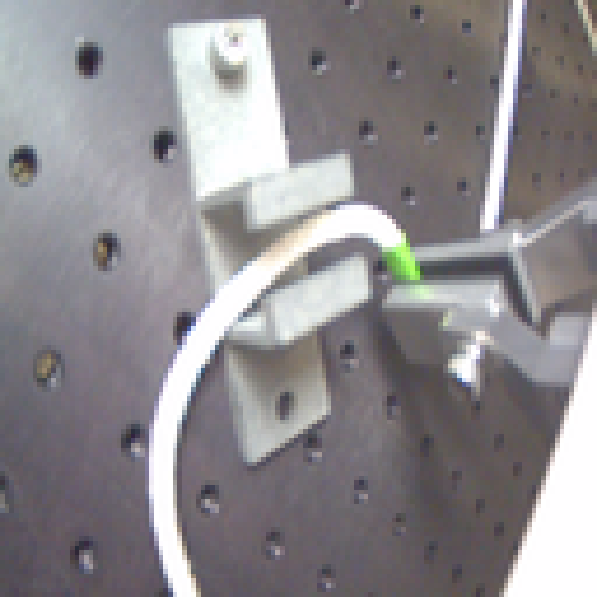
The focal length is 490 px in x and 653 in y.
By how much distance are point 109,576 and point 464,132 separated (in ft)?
0.580

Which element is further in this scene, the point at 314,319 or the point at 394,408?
the point at 394,408

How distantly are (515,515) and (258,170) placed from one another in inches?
7.37

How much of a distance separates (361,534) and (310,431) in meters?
0.037

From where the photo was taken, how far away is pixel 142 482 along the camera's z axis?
115 millimetres

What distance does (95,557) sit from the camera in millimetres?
108

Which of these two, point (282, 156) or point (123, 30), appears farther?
point (282, 156)

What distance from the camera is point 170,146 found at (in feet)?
0.411

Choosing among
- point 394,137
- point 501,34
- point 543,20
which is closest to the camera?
point 394,137

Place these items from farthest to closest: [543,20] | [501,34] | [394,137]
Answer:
[543,20] > [501,34] > [394,137]

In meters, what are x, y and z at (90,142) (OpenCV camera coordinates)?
(-0.050, -0.028, 0.106)

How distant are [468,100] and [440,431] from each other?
105 mm

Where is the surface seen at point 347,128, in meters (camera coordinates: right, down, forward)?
(0.014, -0.042, 0.154)

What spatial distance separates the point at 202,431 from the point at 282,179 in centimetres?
5.5

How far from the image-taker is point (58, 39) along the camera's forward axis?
10.0 cm

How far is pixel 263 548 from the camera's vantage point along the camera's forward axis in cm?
14.1

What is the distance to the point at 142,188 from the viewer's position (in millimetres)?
114

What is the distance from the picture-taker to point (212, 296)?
0.126 meters

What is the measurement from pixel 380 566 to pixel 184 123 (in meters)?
0.129

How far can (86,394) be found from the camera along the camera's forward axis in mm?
106

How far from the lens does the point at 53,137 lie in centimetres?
10.1

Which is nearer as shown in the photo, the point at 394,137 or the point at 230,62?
the point at 230,62

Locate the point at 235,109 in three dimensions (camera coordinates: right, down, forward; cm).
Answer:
(-1.8, -3.9, 12.6)
